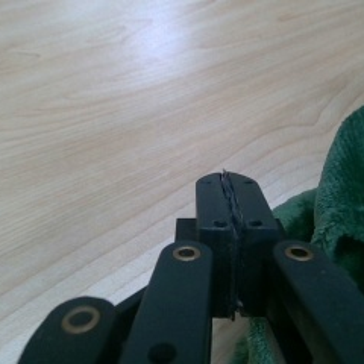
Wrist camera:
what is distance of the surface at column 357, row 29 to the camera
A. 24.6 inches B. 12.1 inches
B

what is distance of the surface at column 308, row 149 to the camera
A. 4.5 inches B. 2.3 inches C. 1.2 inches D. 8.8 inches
D

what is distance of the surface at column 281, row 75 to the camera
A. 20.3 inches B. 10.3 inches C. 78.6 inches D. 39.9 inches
B

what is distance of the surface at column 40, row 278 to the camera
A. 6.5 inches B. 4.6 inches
A

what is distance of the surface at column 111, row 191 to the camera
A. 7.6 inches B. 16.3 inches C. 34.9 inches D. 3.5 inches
A

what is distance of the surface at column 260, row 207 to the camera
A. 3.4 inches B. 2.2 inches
A

